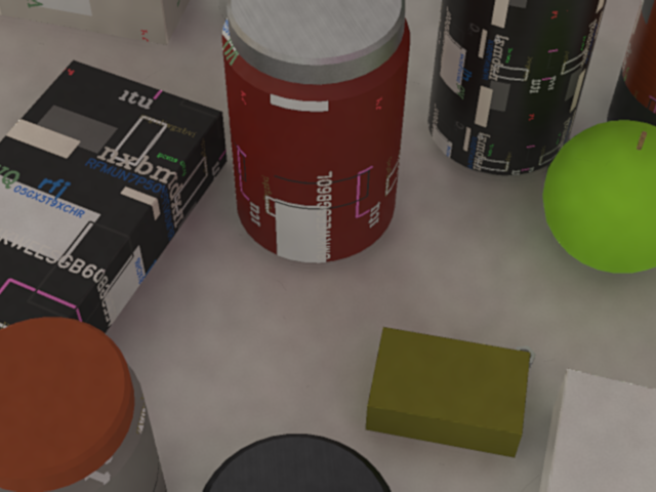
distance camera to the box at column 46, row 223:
52.1 cm
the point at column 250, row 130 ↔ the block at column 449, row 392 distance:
14.9 cm
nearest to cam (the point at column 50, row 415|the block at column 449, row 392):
the point at column 50, row 415
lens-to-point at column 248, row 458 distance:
45.2 cm
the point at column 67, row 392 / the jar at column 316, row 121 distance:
16.3 cm
